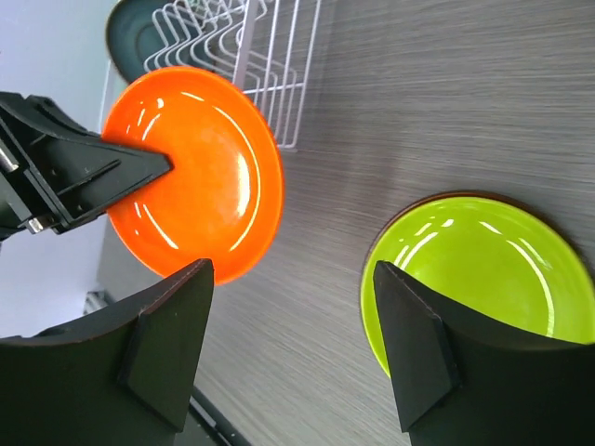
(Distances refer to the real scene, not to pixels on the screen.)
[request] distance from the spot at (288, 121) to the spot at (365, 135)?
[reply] Roughly 10.5 cm.
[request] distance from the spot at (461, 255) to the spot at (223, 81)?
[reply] Roughly 19.9 cm.
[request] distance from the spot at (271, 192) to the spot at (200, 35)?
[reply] Roughly 39.3 cm.
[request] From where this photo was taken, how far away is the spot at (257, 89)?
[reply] Roughly 43.9 cm.
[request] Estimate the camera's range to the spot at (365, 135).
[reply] Roughly 33.3 cm from the viewpoint.
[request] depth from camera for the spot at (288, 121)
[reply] Its depth is about 40.2 cm.
